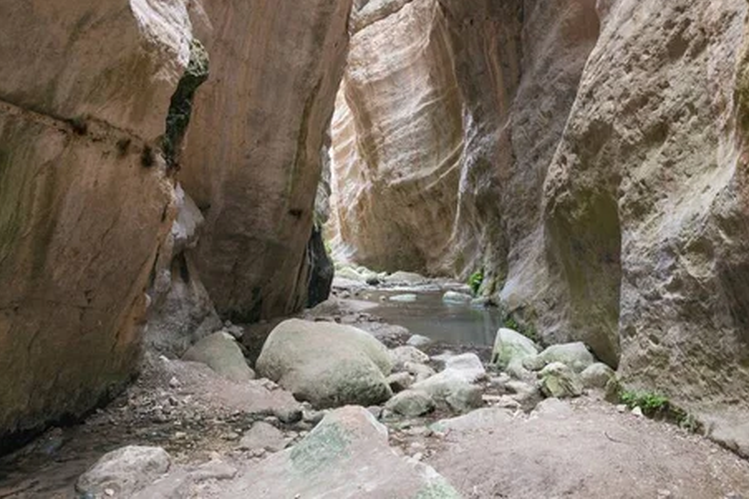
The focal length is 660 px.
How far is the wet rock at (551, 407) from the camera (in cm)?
518.4
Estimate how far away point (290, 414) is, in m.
5.182
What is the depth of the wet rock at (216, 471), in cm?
398.8
